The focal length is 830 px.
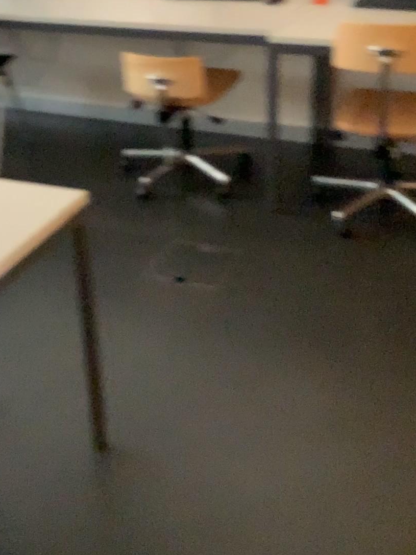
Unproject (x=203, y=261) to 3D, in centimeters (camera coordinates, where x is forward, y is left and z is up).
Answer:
(307, 2, 6)

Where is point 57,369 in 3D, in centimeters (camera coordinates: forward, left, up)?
(251, 46, -28)

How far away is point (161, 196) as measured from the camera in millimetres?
3558

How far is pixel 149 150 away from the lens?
392cm

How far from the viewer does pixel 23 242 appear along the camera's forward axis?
1.71 meters

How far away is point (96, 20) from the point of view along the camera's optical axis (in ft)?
10.9

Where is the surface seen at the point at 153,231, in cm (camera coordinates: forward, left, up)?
(329, 22, 18)

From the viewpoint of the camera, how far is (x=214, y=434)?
2.25 m

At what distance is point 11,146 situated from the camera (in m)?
4.08

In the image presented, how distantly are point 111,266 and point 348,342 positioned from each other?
92 cm

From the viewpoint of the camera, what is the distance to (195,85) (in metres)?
3.40

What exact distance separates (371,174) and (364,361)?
1.38 m

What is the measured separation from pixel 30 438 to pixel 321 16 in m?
1.86

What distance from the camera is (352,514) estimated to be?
6.59ft

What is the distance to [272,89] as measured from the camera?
3.94 metres
